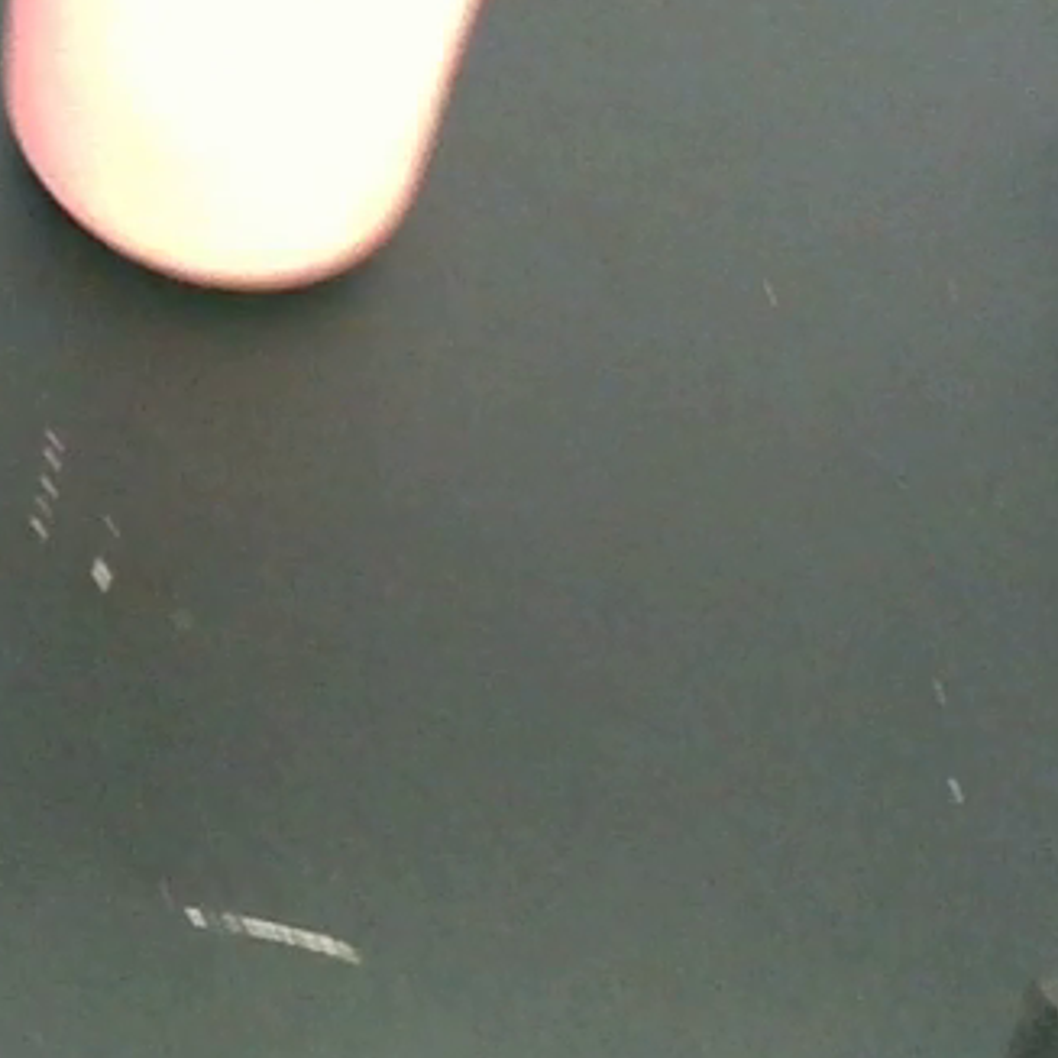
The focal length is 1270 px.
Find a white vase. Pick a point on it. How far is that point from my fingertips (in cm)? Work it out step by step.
Where the fingertips would meet: pixel (428, 1051), depth ≈ 9.6 cm
White vase: pixel (241, 4), depth ≈ 28.6 cm
Forward = object depth − fingertip depth = 28.6 − 9.6 = 19.0 cm
Right of the fingertips ≈ -4.1 cm
Down from the fingertips ≈ -17.2 cm
Distance = √(forward² + right² + down²) = √(19.0² + (-4.1)² + (-17.2)²) = 26.0 cm
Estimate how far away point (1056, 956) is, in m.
0.36
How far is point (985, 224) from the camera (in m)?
0.50
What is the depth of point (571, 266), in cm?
42.0
